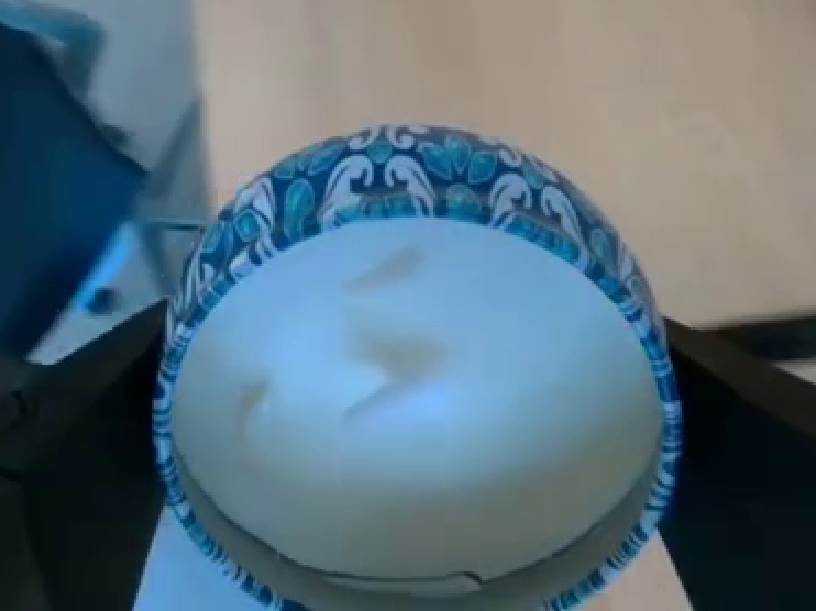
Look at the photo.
To center the gripper's aim on the blue-patterned holder at (401, 170), which vertical direction in the camera picture? Tell me briefly. In the picture, up.
What's the distance from my viewpoint to the blue-and-white patterned round candle holder at (421, 431)? A rough figure will do. Tell me briefly. Looks like 8 centimetres.
